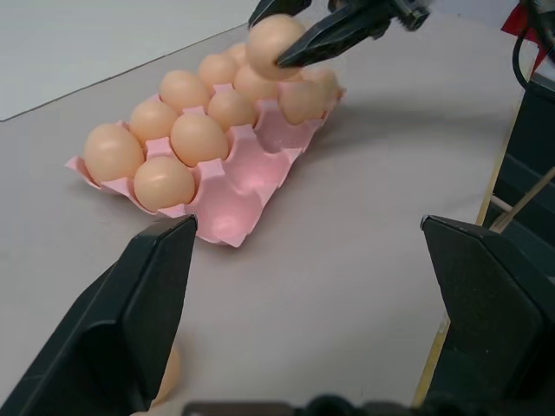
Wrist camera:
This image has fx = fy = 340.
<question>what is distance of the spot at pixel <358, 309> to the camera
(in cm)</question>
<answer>21.4</answer>
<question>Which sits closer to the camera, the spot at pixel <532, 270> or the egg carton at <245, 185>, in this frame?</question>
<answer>spot at pixel <532, 270></answer>
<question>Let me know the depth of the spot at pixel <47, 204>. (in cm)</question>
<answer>23.0</answer>
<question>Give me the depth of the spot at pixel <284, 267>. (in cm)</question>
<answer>22.7</answer>
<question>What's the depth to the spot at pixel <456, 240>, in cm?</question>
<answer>8.5</answer>
